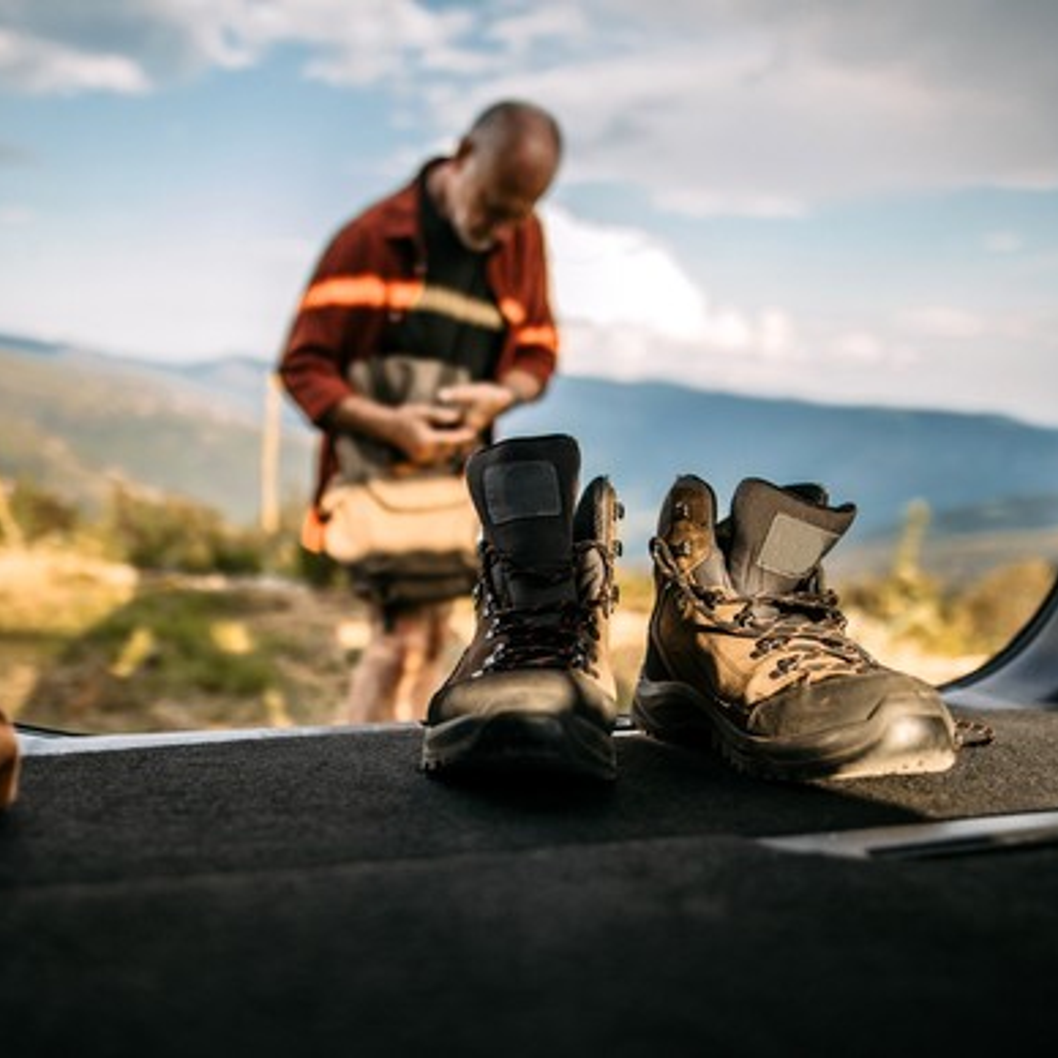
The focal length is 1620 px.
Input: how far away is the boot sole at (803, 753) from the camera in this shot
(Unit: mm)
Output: 972
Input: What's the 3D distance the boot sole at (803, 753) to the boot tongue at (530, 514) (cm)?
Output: 22.4
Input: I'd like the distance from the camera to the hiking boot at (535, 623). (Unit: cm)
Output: 101.5
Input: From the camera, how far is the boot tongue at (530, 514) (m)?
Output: 1.014
